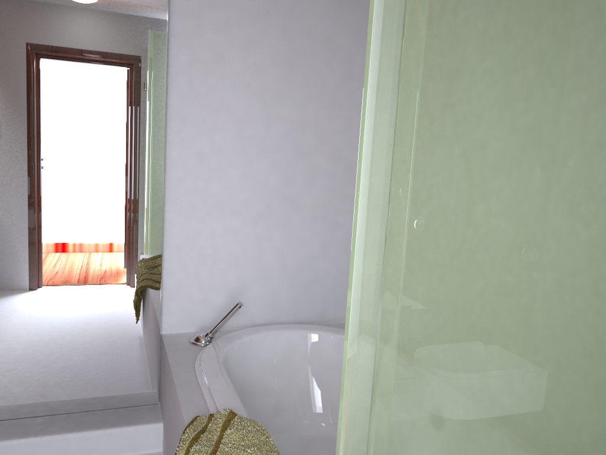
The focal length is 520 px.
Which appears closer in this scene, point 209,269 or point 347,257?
point 209,269

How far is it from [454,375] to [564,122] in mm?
230

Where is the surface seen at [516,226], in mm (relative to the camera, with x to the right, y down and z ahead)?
(158, -1, 389)

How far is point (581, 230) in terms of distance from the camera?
34cm

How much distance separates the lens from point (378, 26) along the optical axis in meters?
0.54

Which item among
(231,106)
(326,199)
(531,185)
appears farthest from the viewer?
(326,199)

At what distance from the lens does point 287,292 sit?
8.20ft

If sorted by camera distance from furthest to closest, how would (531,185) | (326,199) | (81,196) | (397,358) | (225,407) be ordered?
(326,199)
(81,196)
(225,407)
(397,358)
(531,185)

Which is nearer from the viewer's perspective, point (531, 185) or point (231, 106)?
point (531, 185)

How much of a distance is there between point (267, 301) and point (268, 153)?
0.69m

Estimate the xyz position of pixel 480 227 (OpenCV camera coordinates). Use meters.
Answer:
(0.14, 0.00, 0.43)

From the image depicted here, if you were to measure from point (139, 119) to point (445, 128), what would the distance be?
188 cm

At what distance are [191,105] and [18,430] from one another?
1480 millimetres

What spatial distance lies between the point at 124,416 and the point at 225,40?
1652mm

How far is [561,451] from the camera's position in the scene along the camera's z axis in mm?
349

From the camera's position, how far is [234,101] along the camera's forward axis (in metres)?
2.28

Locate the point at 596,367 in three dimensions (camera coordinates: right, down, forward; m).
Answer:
(0.18, 0.09, 0.32)

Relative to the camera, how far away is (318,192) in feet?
8.12

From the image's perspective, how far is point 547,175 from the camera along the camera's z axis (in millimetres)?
362

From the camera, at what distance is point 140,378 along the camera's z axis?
7.55 ft

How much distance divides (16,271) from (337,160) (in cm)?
144

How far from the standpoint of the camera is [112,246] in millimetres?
2176

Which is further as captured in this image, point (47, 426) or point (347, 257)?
point (347, 257)
